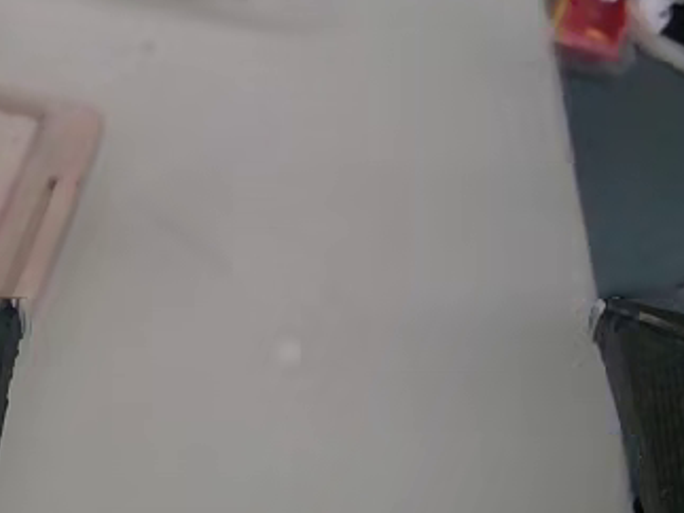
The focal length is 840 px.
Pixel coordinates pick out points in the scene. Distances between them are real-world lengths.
The point at (x=157, y=223) and the point at (x=646, y=469) are 168 millimetres apart.
Between the point at (x=680, y=5) and the point at (x=541, y=181), the one more in the foreground is the point at (x=541, y=181).
Between the point at (x=646, y=469) and the point at (x=488, y=230), the greater distance from the camera belongs to the point at (x=488, y=230).
The point at (x=267, y=302) sits 229 millimetres from the camera.
From the lens, the point at (x=15, y=56) is about 259 millimetres away.
Along the camera's viewing axis, the point at (x=157, y=223) is 235 millimetres out.
